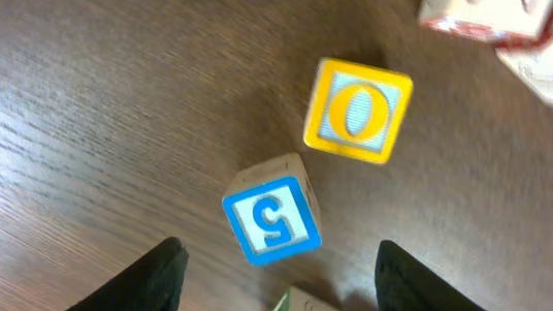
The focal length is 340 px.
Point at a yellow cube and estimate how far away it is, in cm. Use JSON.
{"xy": [361, 93], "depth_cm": 11.1}
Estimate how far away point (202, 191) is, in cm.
15.7
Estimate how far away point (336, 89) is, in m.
0.112
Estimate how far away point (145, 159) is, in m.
0.156
